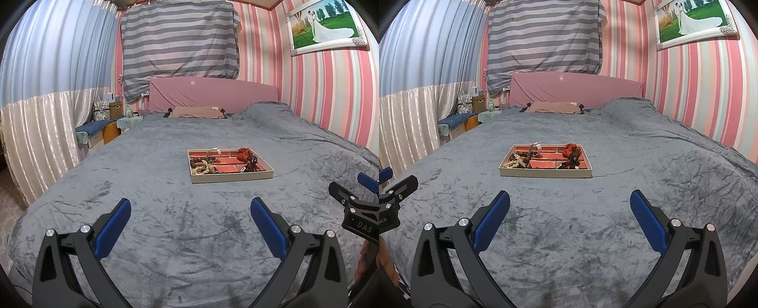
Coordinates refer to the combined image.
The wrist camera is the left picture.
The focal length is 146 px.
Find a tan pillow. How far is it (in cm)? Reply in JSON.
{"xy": [196, 112], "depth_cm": 185.2}
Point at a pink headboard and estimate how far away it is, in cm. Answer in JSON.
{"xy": [213, 95], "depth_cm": 195.5}
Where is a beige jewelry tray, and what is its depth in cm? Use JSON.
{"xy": [232, 178], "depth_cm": 50.1}
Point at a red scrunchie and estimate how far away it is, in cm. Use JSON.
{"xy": [245, 154], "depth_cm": 64.5}
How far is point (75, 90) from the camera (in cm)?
131.0
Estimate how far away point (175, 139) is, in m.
0.945
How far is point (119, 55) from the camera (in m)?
1.779
